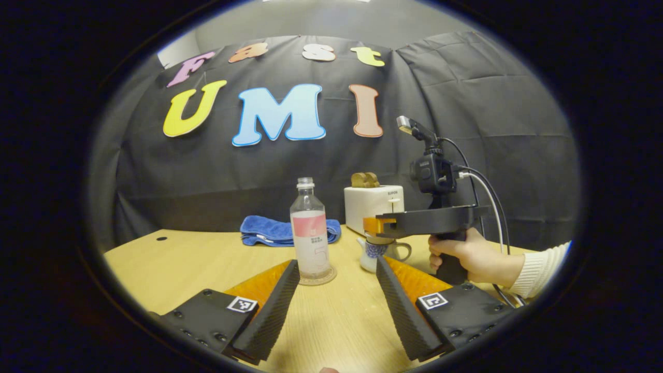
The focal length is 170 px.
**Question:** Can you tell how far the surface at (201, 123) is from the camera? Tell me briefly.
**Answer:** From where the picture was taken, the surface at (201, 123) is about 49.3 centimetres away.

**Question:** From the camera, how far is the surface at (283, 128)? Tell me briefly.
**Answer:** The camera is separated from the surface at (283, 128) by 58.5 centimetres.

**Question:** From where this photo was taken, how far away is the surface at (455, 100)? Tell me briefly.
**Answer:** Seen from the camera, the surface at (455, 100) lies at a depth of 45.1 centimetres.

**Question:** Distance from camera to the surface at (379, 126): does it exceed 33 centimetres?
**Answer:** Yes

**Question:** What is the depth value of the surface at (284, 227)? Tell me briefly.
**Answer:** The range from the camera to the surface at (284, 227) is 59.1 centimetres.

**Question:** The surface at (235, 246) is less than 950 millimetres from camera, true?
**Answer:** Yes

